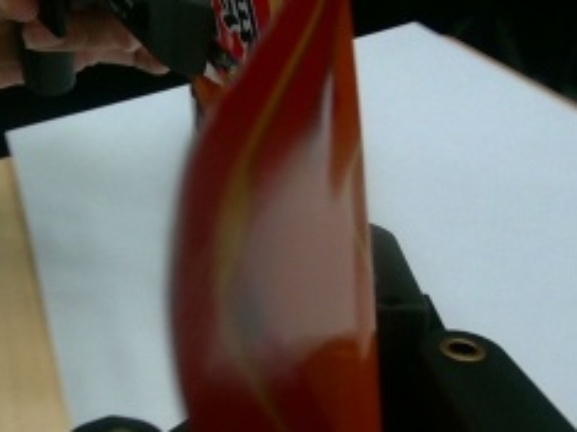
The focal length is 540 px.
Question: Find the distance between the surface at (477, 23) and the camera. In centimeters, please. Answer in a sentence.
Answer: Seen from the camera, the surface at (477, 23) lies at a depth of 151.8 cm.

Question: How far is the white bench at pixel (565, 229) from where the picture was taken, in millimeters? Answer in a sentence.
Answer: The distance from the camera to the white bench at pixel (565, 229) is 394 mm.

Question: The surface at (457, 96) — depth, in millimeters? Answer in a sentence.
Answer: The surface at (457, 96) sits 548 mm from the camera.

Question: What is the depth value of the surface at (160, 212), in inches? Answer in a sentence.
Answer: The surface at (160, 212) lies at roughly 17.1 in from the camera.

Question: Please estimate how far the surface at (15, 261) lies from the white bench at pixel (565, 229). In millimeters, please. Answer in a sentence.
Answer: Between the surface at (15, 261) and the white bench at pixel (565, 229), the distance is 414 mm.

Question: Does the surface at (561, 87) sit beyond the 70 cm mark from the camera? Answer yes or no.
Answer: Yes.

